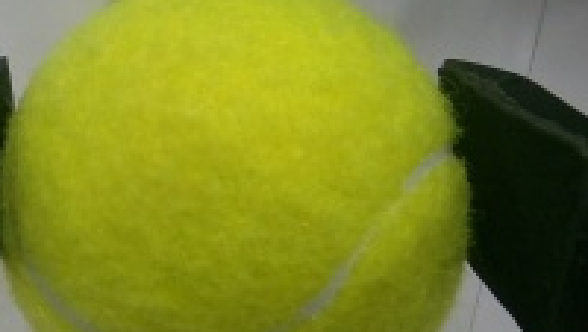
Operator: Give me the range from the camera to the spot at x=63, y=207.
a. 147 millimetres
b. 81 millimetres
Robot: b
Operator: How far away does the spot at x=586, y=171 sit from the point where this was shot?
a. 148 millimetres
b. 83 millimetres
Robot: b
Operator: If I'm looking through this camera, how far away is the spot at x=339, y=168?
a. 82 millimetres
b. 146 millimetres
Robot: a
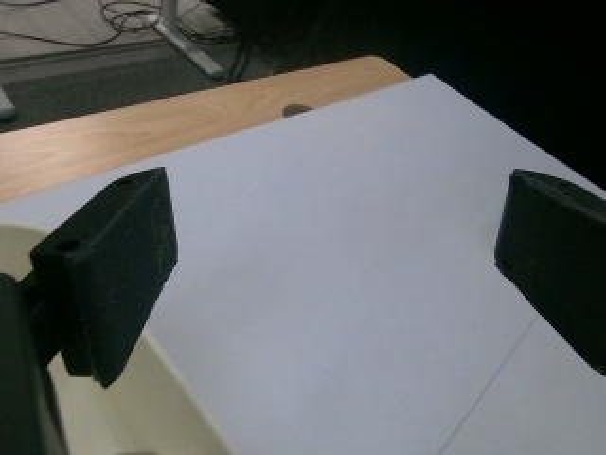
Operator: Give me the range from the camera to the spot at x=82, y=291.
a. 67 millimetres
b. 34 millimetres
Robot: a
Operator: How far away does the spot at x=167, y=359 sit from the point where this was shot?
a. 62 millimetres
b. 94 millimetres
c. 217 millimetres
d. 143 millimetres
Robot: d
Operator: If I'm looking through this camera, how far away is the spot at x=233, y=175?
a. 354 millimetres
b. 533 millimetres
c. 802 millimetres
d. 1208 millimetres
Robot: a
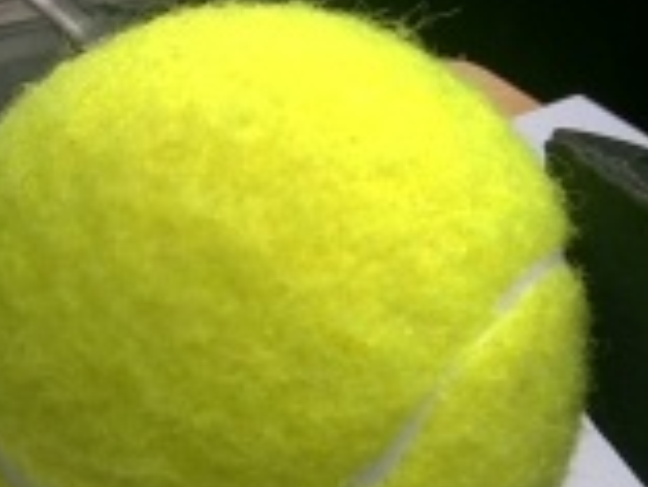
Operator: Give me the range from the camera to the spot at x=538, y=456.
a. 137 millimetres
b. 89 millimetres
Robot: b
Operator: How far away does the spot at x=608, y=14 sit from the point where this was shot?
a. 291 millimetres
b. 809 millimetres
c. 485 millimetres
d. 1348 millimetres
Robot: d
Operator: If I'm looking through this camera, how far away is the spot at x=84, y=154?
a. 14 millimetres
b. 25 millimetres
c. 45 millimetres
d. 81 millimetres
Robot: d
